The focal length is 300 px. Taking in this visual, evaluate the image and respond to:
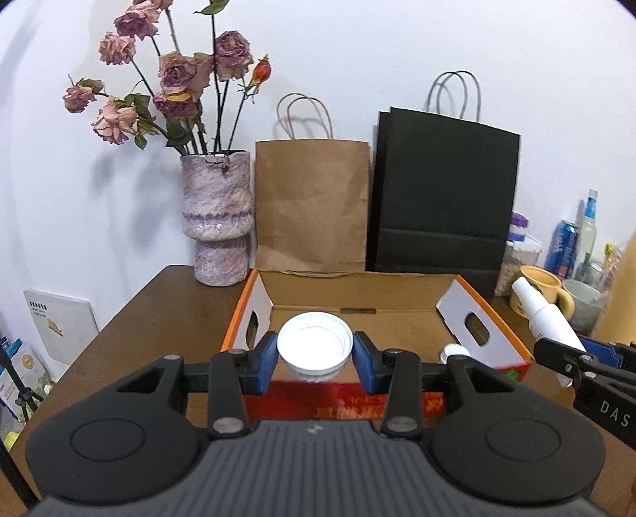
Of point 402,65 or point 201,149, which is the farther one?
point 402,65

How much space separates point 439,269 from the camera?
50.3 cm

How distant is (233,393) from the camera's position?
0.074 meters

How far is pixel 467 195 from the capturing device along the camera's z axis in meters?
0.451

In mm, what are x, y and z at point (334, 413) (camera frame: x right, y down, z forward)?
(17, 143, 260)

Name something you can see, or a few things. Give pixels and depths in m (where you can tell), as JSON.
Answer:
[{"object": "white screw lid", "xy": [315, 344], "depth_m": 0.147}, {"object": "brown paper bag", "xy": [312, 203], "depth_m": 0.516}, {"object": "black paper bag", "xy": [445, 199], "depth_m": 0.458}, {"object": "jar", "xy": [453, 353]}, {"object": "open cardboard box", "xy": [358, 290], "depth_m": 0.464}]

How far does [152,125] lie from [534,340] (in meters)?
0.726

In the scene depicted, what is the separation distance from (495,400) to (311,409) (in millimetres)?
224

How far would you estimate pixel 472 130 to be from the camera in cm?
41.1

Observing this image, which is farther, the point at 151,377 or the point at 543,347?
the point at 543,347

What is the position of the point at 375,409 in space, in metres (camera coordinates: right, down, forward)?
(0.057, 0.140, 0.259)

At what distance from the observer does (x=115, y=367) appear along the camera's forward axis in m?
0.308

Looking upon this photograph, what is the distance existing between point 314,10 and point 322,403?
649 mm

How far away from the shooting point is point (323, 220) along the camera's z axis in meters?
0.520

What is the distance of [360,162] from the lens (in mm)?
498

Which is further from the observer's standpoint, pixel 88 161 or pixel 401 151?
pixel 88 161

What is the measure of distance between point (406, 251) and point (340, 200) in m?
0.145

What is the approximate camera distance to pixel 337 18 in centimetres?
42.9
